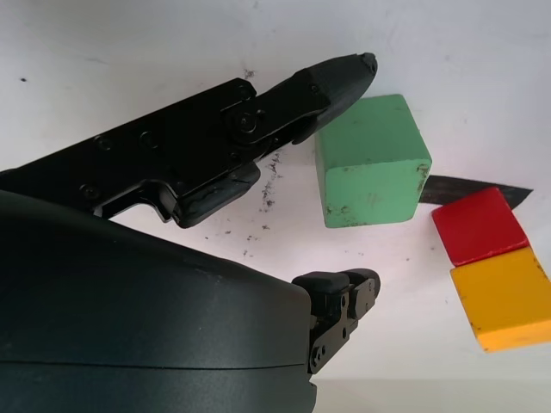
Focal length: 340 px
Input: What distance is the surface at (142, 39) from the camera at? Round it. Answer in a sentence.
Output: Measured from the camera, the surface at (142, 39) is 15 cm away.
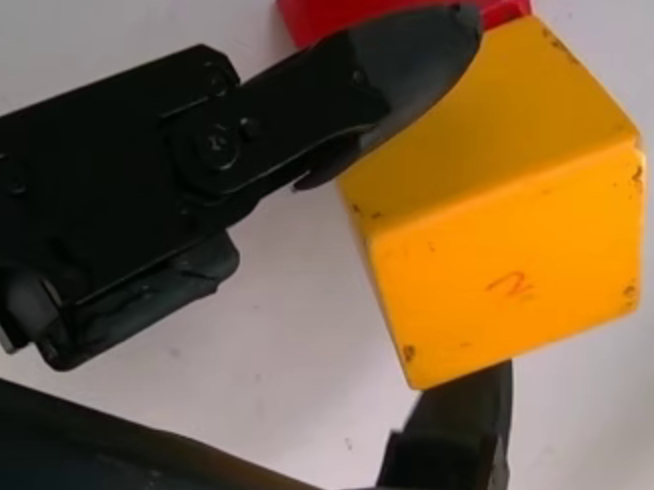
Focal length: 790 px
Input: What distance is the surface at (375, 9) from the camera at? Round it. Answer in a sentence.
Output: Measured from the camera, the surface at (375, 9) is 18 cm away.
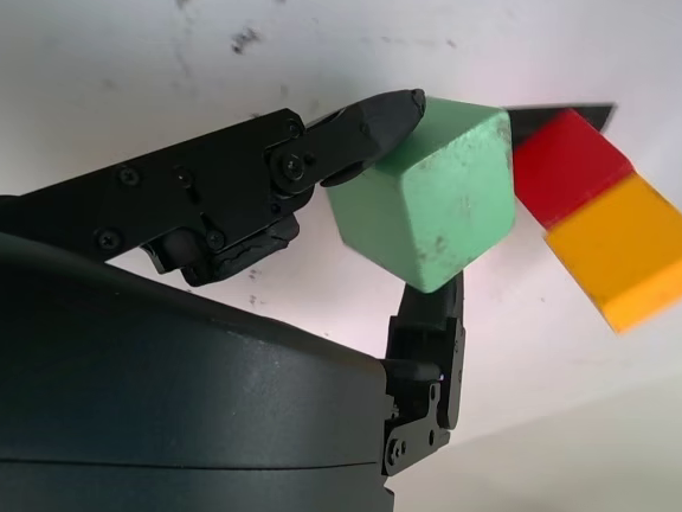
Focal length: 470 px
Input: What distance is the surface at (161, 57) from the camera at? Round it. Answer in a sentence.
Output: Measured from the camera, the surface at (161, 57) is 15 cm away.
